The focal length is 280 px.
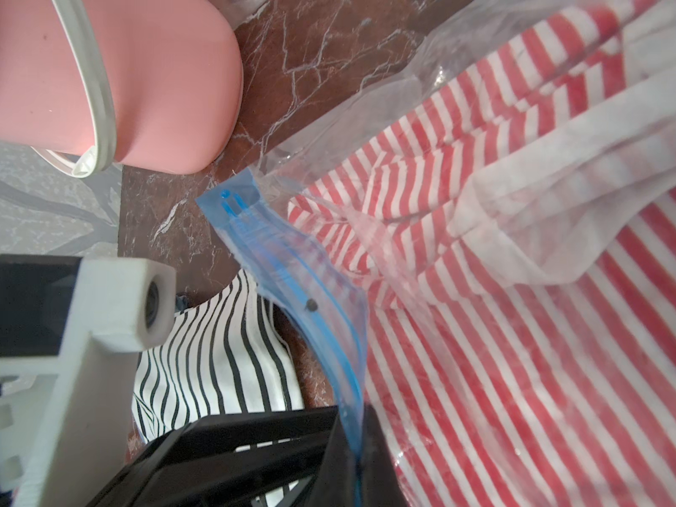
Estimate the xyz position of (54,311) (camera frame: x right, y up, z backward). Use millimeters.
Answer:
(-90, -17, -96)

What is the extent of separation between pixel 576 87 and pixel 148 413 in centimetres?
45.1

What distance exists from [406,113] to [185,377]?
0.872ft

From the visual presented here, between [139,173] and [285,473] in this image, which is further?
[139,173]

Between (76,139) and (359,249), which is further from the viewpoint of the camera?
(76,139)

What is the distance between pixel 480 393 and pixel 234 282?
226 millimetres

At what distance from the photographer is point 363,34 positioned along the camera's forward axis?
0.210 meters

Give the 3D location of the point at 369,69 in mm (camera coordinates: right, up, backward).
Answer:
(23, 123, -204)

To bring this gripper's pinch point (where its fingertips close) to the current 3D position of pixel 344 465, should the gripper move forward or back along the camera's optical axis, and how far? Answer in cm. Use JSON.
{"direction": "back", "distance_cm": 2.7}

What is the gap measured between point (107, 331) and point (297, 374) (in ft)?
0.512

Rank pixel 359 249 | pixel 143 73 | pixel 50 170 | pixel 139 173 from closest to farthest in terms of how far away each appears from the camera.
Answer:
pixel 359 249 < pixel 143 73 < pixel 139 173 < pixel 50 170

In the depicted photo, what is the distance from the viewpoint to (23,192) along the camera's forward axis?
0.540 metres

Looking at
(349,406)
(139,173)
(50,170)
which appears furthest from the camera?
(50,170)

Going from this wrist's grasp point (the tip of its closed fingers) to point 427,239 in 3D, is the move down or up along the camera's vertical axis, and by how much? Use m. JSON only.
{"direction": "up", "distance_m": 0.058}

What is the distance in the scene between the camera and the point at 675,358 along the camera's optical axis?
9.0 centimetres

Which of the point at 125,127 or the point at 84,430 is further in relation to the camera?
the point at 125,127

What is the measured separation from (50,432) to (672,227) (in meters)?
0.205

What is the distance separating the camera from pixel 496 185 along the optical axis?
12.3 cm

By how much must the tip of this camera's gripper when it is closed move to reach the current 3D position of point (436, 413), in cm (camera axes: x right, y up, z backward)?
(4.2, -2.3, -4.2)

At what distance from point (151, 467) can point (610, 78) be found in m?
0.214

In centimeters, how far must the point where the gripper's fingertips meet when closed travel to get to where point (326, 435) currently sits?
2.3

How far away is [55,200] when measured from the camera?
569 mm

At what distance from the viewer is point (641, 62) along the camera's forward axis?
0.315ft

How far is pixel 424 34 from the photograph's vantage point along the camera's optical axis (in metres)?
0.178

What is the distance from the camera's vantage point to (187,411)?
10.32 inches

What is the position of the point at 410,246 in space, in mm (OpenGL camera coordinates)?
(39, 3, -151)

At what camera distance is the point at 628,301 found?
3.87 inches
